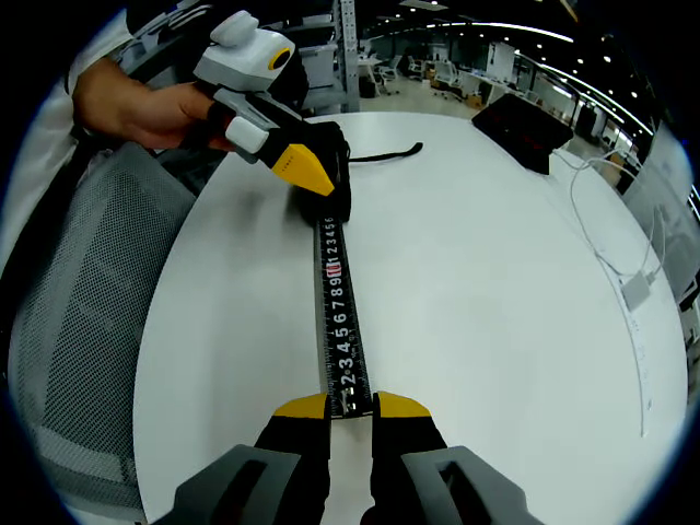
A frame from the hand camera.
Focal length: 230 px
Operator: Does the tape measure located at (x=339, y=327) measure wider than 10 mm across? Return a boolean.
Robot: true
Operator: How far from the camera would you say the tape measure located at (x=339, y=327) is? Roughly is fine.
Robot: 133 mm
